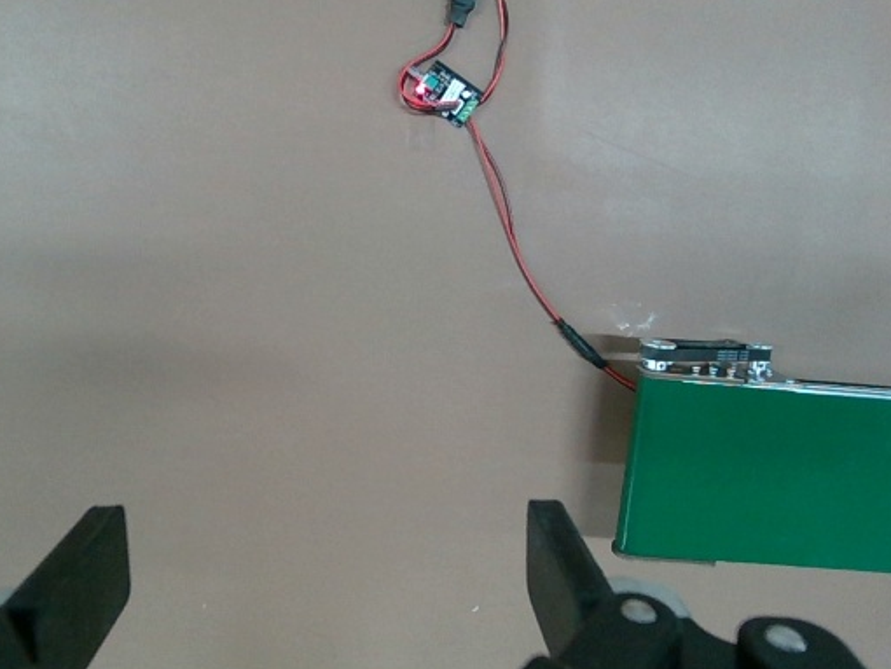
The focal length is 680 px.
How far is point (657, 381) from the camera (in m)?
0.535
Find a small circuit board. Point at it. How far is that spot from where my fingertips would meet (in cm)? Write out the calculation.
Where the fingertips would meet: pixel (331, 518), depth ~ 16.4 cm
Small circuit board: pixel (441, 88), depth ~ 55.6 cm
Forward = object depth - fingertip depth = 55.6 - 16.4 = 39.2 cm
Right of the fingertips ~ 6.5 cm
Down from the fingertips ~ -20.5 cm
Straight-line distance = sqrt(forward**2 + right**2 + down**2) = sqrt(39.2**2 + 6.5**2 + (-20.5)**2) = 44.7 cm
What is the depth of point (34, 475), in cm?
60.1
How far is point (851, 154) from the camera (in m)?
0.581
